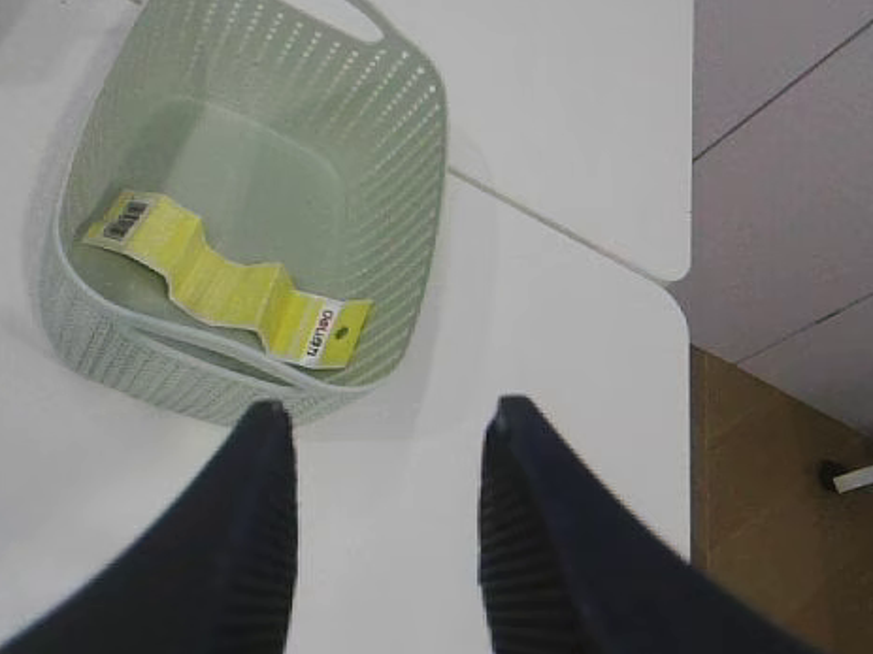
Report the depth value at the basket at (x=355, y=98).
0.499 meters
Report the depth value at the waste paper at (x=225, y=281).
0.449 meters
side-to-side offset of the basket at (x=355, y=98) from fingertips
Left: 0.009 meters
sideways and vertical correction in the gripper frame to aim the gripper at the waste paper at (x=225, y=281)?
Left: 0.073 meters / down: 0.135 meters
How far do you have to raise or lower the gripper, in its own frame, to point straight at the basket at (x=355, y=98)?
Down: 0.068 meters
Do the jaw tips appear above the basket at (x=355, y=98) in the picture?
No
